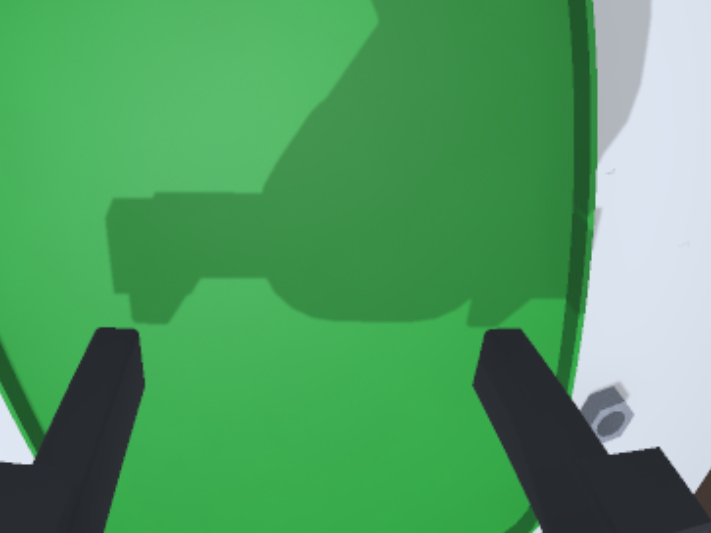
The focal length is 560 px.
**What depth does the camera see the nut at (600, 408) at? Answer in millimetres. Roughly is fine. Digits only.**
196

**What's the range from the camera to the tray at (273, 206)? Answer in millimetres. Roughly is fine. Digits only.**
151

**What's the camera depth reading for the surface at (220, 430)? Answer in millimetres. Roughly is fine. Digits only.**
183

